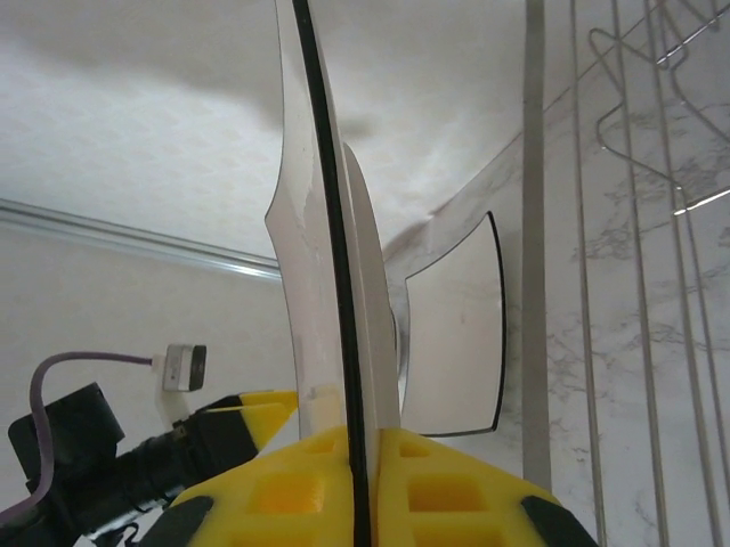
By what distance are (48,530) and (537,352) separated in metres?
0.39

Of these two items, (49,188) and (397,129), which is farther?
(49,188)

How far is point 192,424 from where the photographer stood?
345 mm

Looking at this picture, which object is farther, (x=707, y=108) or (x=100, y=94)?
(x=100, y=94)

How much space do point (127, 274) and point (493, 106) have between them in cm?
70.5

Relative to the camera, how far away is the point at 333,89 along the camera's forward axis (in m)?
0.44

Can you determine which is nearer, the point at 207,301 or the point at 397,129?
the point at 397,129

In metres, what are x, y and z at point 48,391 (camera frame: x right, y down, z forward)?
(-0.520, 0.188, 0.730)

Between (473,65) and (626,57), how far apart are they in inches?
4.73

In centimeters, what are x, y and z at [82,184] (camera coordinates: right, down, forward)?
(-42.4, -14.0, 66.9)

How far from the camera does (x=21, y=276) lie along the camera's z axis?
76.7 cm

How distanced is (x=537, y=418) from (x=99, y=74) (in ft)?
1.64

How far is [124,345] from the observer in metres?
0.79

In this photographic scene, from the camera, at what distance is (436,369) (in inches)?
21.68

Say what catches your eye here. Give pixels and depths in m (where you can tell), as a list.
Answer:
- rack [639,285]: 0.288 m
- plate [325,228]

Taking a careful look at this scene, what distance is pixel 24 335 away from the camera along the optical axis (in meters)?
0.74

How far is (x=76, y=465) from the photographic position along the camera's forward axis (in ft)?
1.19

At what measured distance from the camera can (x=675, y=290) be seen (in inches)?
10.62
